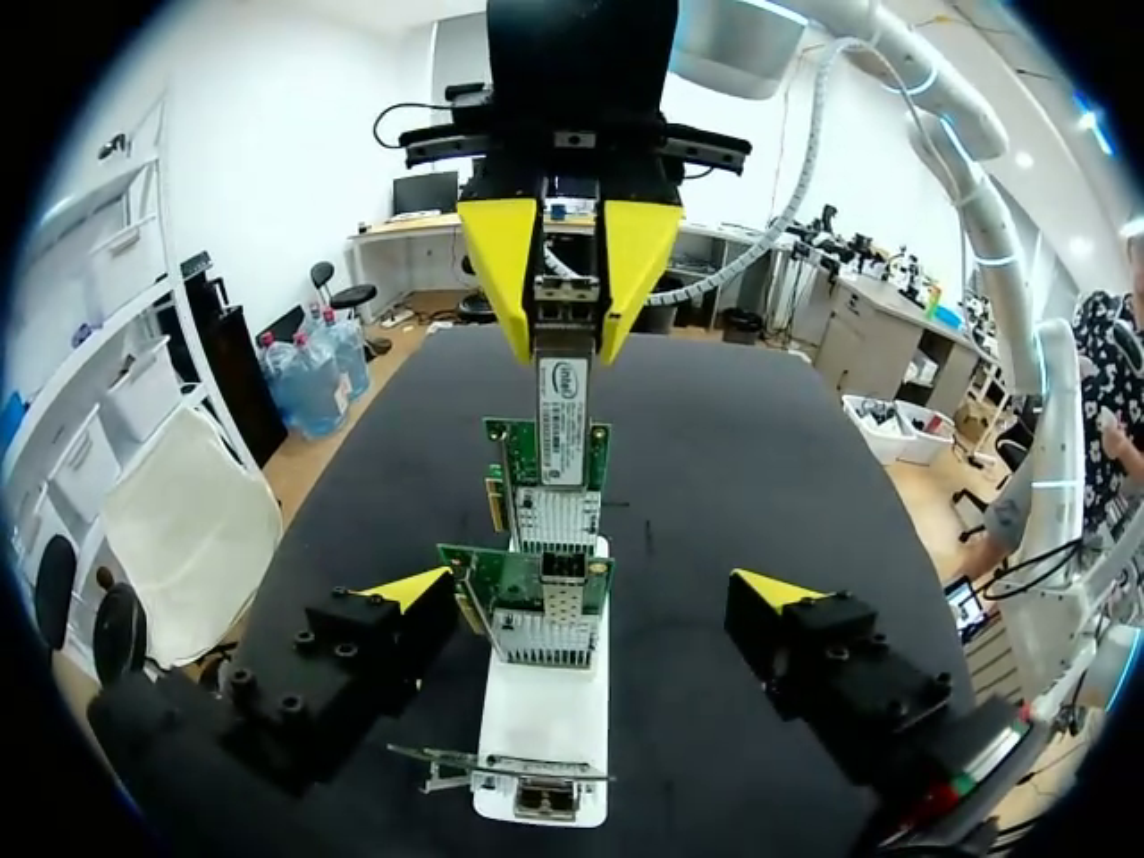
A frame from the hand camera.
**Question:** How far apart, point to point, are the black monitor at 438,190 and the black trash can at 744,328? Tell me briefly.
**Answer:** ~251.1 cm

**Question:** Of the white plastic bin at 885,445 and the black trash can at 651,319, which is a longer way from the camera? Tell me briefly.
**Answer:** The black trash can.

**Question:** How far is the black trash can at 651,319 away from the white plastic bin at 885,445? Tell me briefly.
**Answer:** approx 158.2 cm

